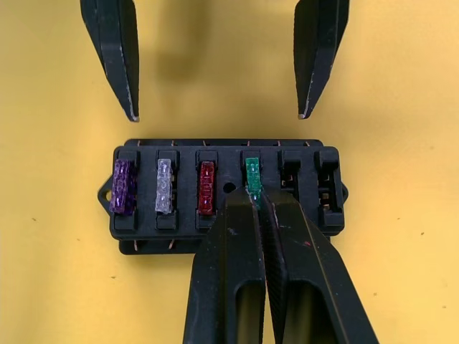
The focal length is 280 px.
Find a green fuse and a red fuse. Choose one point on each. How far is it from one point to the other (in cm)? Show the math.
Green fuse: pixel (251, 174), depth ≈ 10.5 cm
Red fuse: pixel (206, 188), depth ≈ 10.4 cm
Offset across the image ≈ 1.8 cm
Depth offset = 10.5 - 10.4 = 0.1 cm
Total distance = √(offset across the image² + depth offset²) = √(1.8² + 0.1²) = 1.8 cm
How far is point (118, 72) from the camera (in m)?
0.10
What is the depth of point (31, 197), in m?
0.13
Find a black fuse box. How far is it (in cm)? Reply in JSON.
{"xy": [188, 195], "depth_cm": 10.7}
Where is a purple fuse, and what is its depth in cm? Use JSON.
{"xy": [123, 186], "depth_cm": 10.1}
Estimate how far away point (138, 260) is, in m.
0.12
